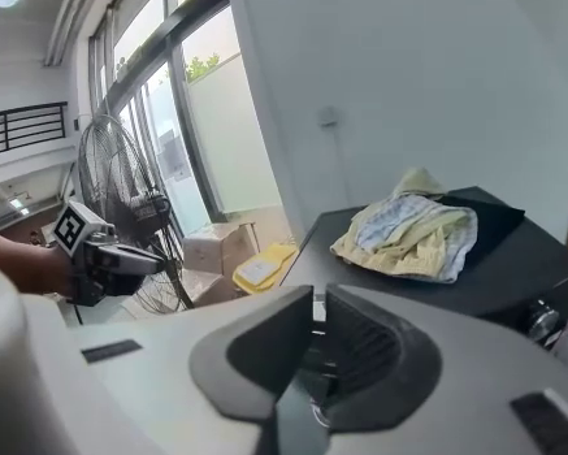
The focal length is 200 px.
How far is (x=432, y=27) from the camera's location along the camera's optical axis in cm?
41.3

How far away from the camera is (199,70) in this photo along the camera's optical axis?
1.35m

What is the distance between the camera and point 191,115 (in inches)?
61.66

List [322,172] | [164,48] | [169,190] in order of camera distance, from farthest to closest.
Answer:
[169,190]
[164,48]
[322,172]

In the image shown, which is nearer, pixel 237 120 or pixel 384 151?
pixel 384 151

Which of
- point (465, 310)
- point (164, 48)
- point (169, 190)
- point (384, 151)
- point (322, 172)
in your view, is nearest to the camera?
point (465, 310)

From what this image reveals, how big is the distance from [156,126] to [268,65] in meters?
1.70

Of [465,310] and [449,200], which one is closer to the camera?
[465,310]

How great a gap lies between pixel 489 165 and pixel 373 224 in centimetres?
77.5

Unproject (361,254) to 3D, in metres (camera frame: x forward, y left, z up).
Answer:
(0.378, -0.154, -0.057)

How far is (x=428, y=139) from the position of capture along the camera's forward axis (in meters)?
0.66

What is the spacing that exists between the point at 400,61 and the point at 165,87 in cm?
212.4

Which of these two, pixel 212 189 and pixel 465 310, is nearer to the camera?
pixel 465 310

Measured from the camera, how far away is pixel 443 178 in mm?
695

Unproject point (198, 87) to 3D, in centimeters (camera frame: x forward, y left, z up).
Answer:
(142.7, 81.0, 118.0)

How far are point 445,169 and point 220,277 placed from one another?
4.739ft

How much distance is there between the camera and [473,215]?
31.1cm

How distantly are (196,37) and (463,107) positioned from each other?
210.1 cm

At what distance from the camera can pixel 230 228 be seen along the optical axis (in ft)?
4.96

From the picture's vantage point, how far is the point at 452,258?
274 mm

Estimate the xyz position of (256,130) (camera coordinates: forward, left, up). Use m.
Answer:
(1.334, 0.219, 0.700)

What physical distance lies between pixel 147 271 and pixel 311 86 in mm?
950

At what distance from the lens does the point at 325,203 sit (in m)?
1.02
